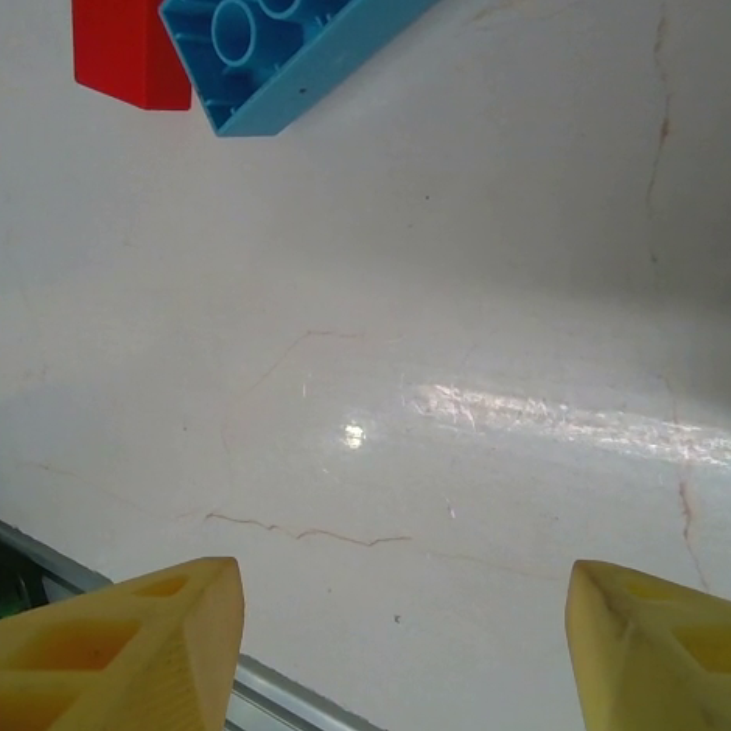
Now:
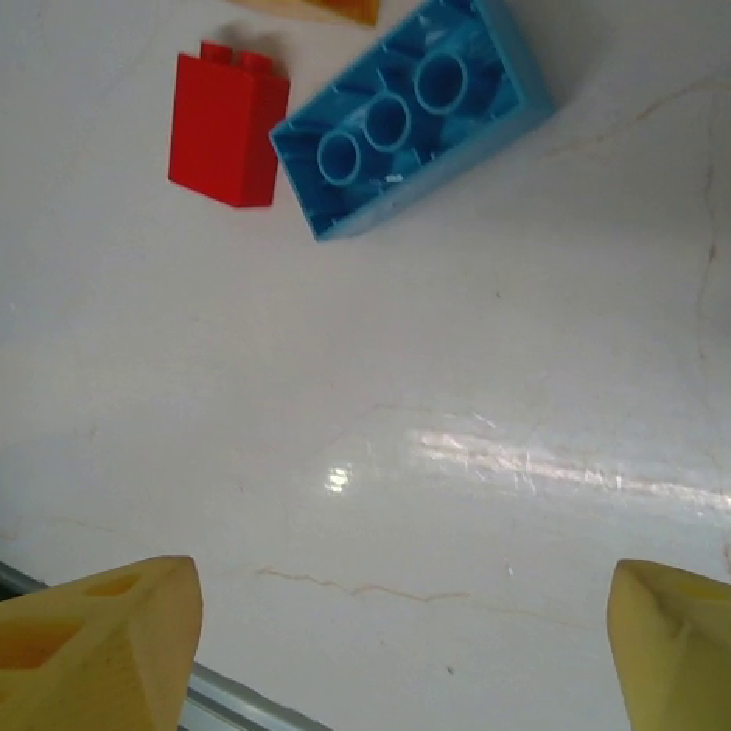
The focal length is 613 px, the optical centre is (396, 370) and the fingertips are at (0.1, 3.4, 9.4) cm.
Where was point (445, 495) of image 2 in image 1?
[383, 430]
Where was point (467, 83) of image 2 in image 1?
out of view
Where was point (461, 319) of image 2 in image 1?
[388, 228]
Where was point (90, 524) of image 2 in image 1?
[53, 469]
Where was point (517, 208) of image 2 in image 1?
[443, 90]
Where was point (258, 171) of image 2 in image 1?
[165, 67]
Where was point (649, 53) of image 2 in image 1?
out of view
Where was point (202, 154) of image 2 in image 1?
[105, 48]
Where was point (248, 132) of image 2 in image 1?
[146, 17]
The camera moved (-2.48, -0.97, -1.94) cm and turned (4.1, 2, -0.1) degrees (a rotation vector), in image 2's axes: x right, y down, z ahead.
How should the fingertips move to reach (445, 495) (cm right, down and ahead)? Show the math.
In image 1: (383, 430)
Lens distortion: small
Without the rotation = (383, 430) rotated by (-4.1, -2, 0.1) degrees = (361, 475)
Shift in x = 361 - 445 = -84 px
Pixels from centre = 361 - 396 = -35 px
Depth = (focal length · move right - pixels from centre · move ahead) / shift = (613 · (-2.48) - (-35) · (-1.94)) / (-84) = (-1520.24 - 67.9) / (-84) = -1588.14 / (-84) = 18.9 cm
Right of the camera = (x - centre x) · depth / focal length = (445 - 396) · 18.9 / 613 = 1.5 cm
Down from the camera = (y - centre y) · depth / focal length = (495 - 370) · 18.9 / 613 = 3.9 cm
From the fingertips = (right, down, depth) - fingertips = (1.5, 3.9, 18.9) - (0.1, 3.4, 9.4) = (1.4, 0.5, 9.5) cm
Between the fingers? no
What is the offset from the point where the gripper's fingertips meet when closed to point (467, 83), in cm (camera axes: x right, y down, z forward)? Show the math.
In image 1: out of view, so can't triangulate
Depth by eye ≈ 13.0 cm
Right of the camera = (x - centre x) · depth / focal length = (467 - 396) · 13.0 / 613 = 1.5 cm
Down from the camera = (y - centre y) · depth / focal length = (83 - 370) · 13.0 / 613 = -6.1 cm
From the fingertips = (right, down, depth) - fingertips = (1.5, -6.1, 13.0) - (0.1, 3.4, 9.4) = (1.4, -9.5, 3.6) cm
Between the fingers? no
